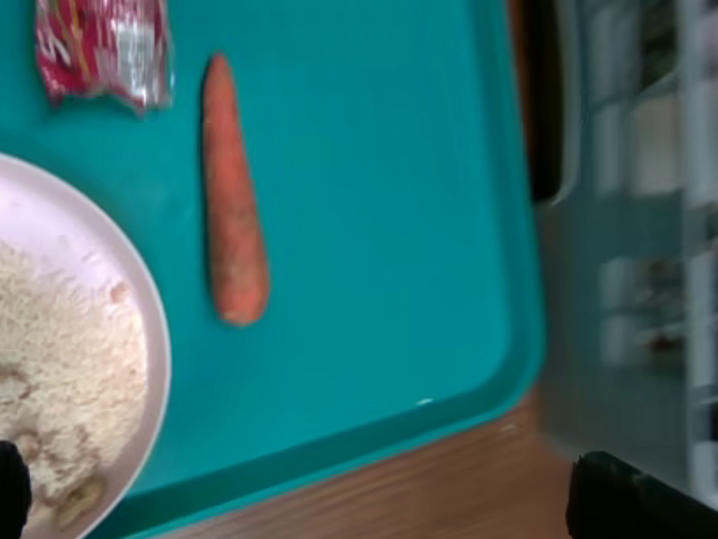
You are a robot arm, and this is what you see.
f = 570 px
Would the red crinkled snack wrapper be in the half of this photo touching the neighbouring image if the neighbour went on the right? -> no
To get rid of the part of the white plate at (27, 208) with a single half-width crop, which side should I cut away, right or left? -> left
